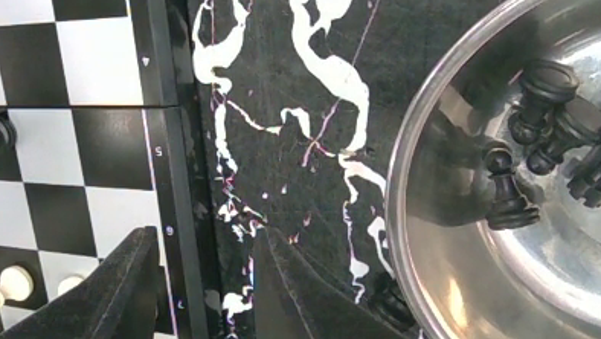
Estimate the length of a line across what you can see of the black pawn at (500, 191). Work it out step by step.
True span ≈ 2.3 cm
Endpoints: (485, 159), (518, 228)
Span in pixels = √((518 − 485)² + (228 − 159)²) = 76 px
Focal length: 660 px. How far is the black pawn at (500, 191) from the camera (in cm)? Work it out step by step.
Distance = focal length × true span ÷ span in pixels = 660 × 2.3 ÷ 76 = 20.0 cm
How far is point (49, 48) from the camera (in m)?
0.248
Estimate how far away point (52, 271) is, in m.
0.286
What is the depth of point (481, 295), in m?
0.204
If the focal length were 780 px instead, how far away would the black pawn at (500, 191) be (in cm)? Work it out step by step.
Distance = focal length × true span ÷ span in pixels = 780 × 2.3 ÷ 76 = 23.6 cm
